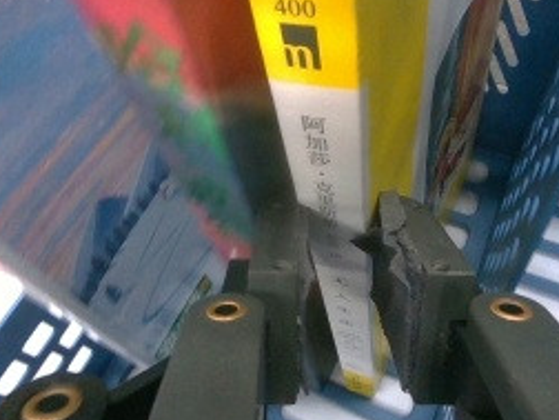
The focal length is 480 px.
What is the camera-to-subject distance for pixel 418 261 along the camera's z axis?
0.256ft

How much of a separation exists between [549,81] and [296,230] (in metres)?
0.202

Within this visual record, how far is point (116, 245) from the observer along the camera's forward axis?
18.1 centimetres

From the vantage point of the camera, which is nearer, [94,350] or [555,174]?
[555,174]

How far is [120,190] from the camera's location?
0.572 feet

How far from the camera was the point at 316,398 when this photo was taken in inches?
9.43

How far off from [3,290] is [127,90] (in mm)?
200

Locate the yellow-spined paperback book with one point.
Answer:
(329, 143)

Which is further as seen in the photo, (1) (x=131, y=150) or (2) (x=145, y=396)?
(1) (x=131, y=150)

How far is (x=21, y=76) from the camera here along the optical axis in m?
0.126

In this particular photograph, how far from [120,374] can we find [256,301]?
0.686 feet

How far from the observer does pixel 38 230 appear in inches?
5.78

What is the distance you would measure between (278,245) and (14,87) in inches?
3.45

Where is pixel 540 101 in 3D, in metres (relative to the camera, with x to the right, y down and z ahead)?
(0.134, -0.056, 0.242)

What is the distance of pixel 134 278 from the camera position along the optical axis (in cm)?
19.7

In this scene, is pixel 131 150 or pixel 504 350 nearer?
pixel 504 350

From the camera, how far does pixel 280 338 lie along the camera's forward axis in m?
0.079

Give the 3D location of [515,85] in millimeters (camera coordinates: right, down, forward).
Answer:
(123, -65, 245)
